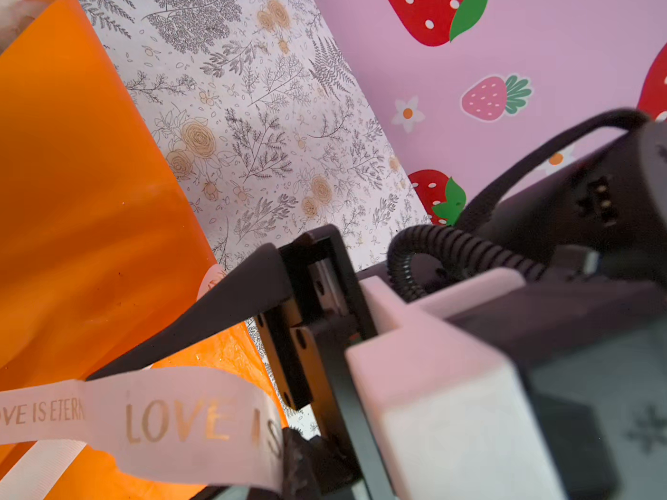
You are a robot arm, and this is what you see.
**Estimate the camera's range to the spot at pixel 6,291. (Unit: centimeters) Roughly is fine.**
16 centimeters

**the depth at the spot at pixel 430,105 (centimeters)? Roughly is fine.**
64 centimeters

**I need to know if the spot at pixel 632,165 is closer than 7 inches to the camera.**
yes

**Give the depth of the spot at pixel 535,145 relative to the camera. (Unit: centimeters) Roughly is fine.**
60 centimeters

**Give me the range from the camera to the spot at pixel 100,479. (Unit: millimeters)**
180 millimeters

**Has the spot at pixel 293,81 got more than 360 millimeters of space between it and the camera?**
yes

